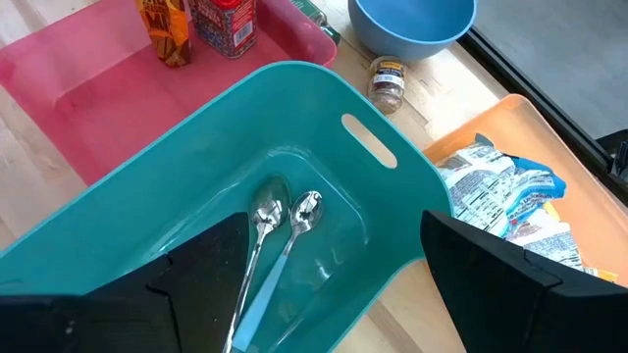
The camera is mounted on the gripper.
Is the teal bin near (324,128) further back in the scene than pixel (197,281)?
yep
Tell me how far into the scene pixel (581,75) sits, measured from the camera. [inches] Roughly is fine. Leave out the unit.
64
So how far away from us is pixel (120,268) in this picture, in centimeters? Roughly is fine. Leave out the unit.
28
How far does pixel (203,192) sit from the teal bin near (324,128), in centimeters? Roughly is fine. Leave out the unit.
13
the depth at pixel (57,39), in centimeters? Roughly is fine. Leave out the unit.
29
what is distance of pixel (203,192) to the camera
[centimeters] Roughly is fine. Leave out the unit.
31
